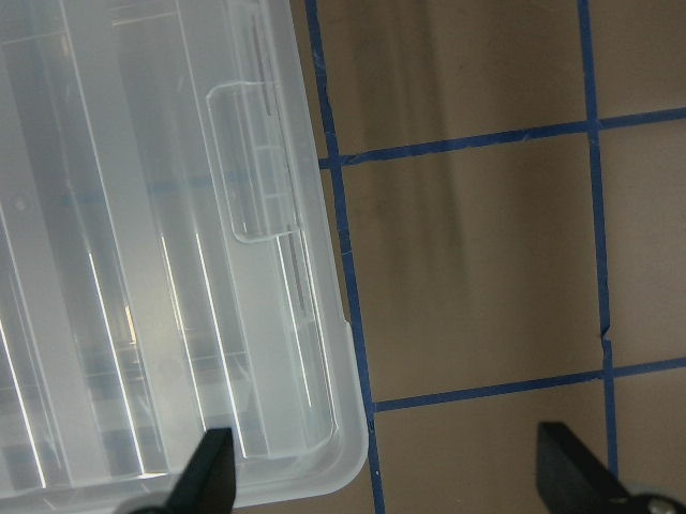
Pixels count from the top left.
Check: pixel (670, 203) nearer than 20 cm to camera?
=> nope
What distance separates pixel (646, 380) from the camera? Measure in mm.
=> 494 mm
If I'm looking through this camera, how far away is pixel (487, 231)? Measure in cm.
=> 46.7 cm
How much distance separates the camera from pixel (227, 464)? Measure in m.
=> 0.138 m
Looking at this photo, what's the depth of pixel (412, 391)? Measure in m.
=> 0.491 m
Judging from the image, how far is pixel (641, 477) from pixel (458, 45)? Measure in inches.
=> 18.4 in
